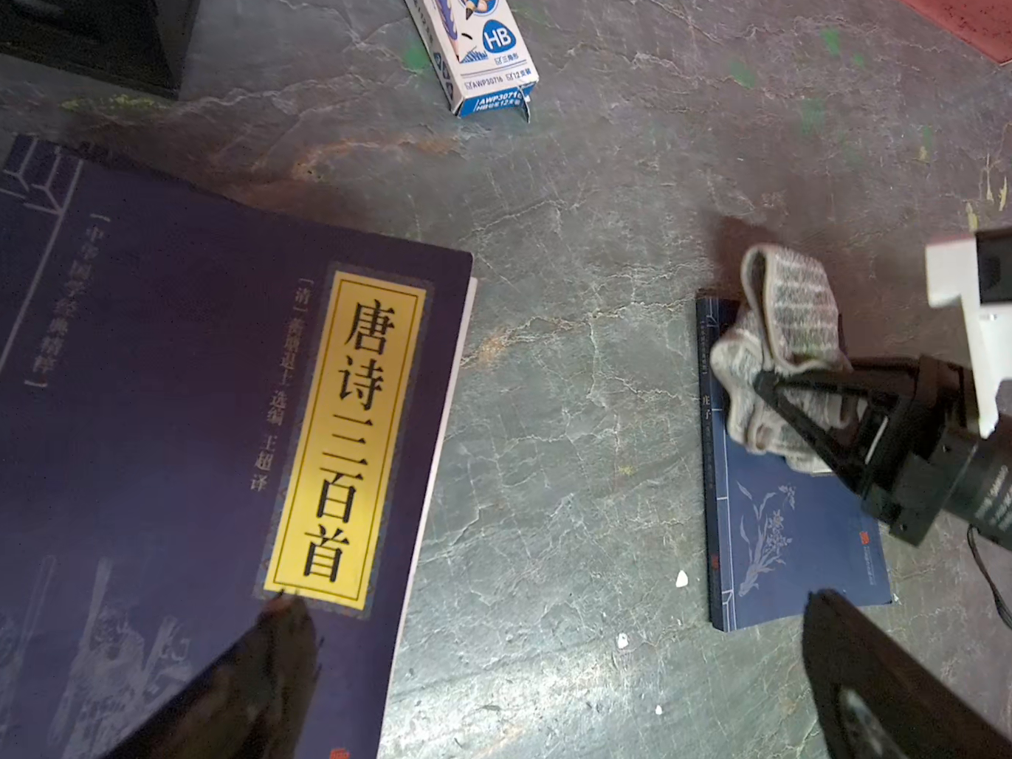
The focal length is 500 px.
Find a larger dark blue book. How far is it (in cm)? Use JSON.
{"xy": [159, 440], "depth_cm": 14.3}
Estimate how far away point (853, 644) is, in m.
0.080
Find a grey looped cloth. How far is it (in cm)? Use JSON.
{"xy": [784, 335], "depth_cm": 29.8}
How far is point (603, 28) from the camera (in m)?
0.315
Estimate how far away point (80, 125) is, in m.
0.185
